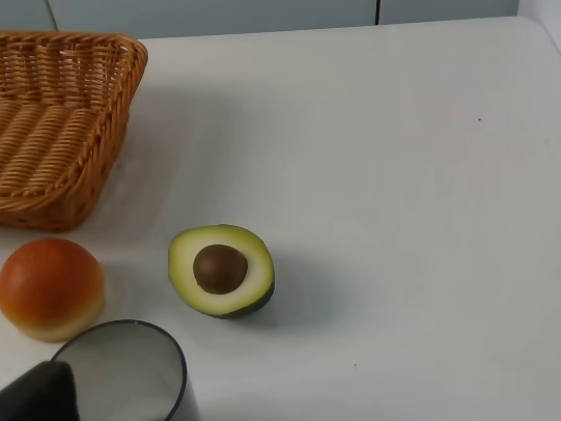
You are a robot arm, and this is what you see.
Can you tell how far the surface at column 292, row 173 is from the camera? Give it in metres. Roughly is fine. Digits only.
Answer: 0.52
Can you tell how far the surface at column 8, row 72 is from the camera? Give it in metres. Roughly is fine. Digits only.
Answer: 0.58
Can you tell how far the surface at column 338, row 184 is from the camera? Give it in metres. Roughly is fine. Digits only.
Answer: 0.51
